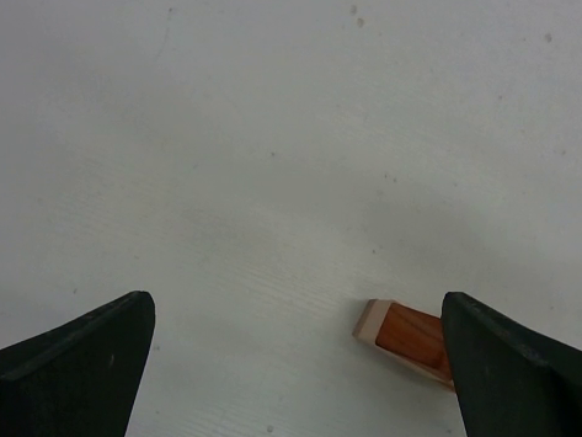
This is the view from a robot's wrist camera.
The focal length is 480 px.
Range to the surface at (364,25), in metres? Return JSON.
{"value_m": 0.39}

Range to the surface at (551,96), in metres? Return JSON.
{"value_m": 0.42}

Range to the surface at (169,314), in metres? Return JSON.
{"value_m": 0.32}

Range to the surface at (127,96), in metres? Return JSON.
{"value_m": 0.34}

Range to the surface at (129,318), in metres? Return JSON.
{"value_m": 0.13}

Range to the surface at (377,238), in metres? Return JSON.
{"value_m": 0.36}

